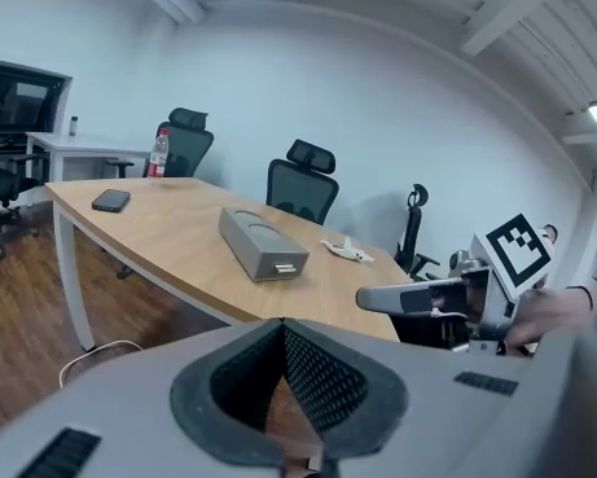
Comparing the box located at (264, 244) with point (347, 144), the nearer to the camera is the box located at (264, 244).
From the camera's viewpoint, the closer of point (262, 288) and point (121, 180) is point (262, 288).
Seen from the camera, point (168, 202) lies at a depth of 0.543 m.
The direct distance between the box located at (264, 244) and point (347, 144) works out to 1.593 m.
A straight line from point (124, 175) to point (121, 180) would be 0.843 m long.
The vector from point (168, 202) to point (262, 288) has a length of 0.450 m.
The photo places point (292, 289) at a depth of 0.383 m.
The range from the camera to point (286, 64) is 1.432 m.
